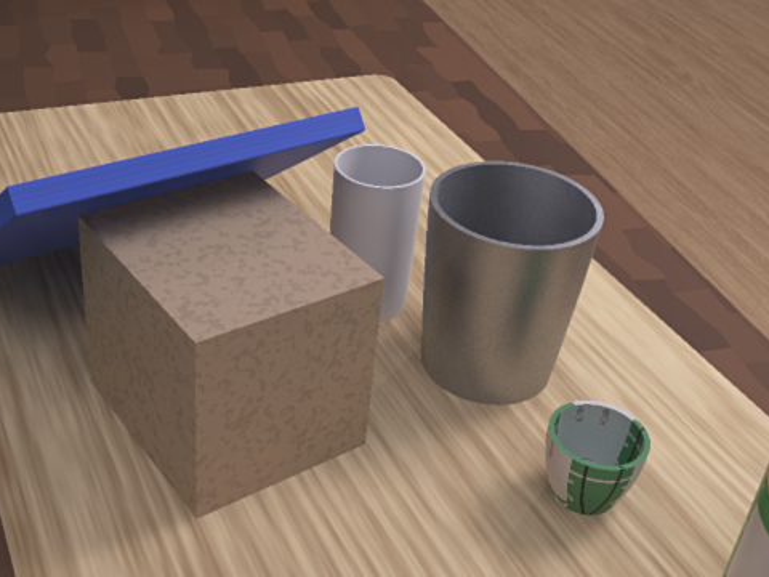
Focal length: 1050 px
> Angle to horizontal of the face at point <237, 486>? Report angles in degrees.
90
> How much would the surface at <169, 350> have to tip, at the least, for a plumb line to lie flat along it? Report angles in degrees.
0
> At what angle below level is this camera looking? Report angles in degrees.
34
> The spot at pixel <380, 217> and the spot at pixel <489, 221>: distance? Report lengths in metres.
0.060
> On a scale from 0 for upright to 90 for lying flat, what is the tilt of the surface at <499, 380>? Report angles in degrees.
5
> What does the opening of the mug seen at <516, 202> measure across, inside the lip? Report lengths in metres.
0.079
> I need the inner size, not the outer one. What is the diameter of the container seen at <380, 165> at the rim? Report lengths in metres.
0.046
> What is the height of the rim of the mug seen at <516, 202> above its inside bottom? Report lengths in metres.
0.098
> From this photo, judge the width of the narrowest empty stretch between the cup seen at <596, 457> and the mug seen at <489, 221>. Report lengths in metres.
0.039
